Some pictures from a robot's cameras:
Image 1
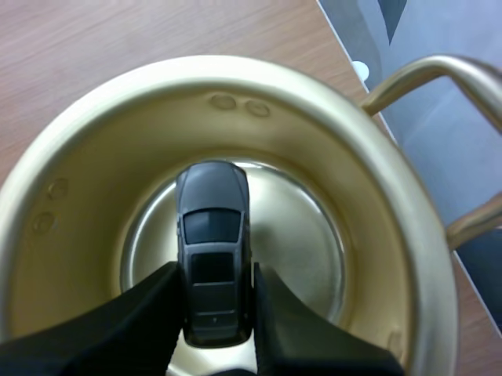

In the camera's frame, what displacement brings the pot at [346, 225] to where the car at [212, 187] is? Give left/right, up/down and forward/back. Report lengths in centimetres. Left: 5.9 centimetres, up: 1.8 centimetres and back: 3.8 centimetres
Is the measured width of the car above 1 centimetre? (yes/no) Yes
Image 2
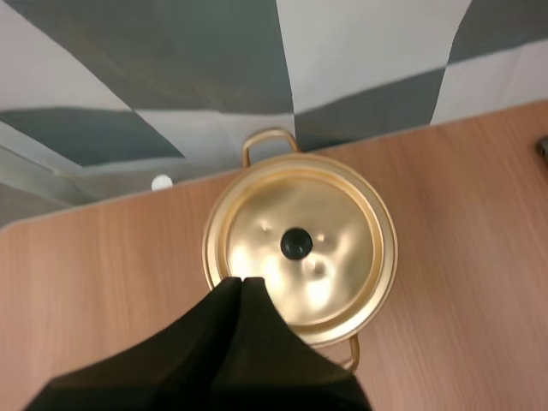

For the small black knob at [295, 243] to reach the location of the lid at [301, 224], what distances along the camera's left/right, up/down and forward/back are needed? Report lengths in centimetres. Right: 0.7 centimetres, up: 1.4 centimetres and forward: 2.8 centimetres
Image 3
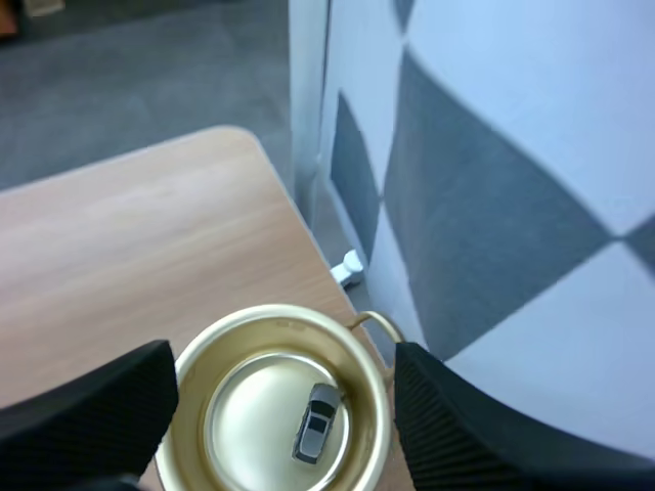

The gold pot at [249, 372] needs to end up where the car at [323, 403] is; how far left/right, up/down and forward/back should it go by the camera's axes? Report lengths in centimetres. Right: 6.7 centimetres, down: 0.4 centimetres and back: 6.0 centimetres
